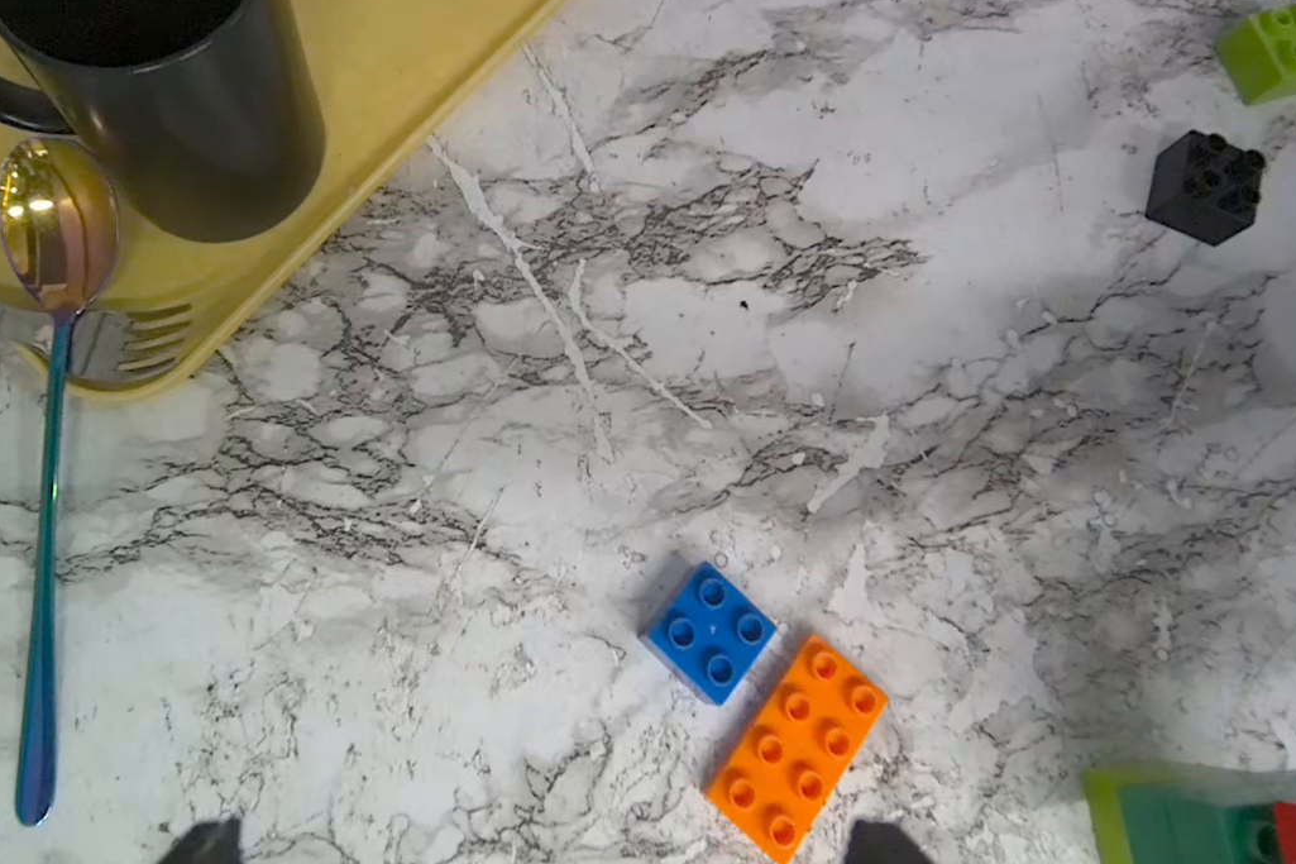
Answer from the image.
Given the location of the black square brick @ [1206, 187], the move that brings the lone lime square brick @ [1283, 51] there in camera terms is 50 mm to the left, 58 mm down and 22 mm back.
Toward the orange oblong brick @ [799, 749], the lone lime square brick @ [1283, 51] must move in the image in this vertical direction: down.
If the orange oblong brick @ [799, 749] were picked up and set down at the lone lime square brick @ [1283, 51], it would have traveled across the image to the right.
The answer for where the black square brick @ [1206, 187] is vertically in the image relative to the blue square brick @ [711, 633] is up.
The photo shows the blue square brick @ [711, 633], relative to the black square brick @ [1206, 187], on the left.
